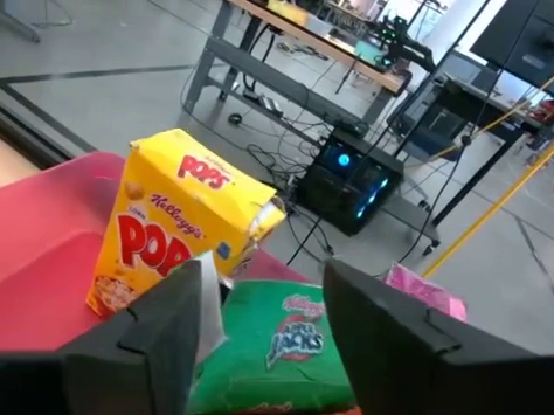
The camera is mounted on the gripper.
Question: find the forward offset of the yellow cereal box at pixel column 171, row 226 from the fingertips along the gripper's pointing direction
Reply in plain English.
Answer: 73 mm along the approach axis.

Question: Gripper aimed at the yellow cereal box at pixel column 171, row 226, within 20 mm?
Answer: No

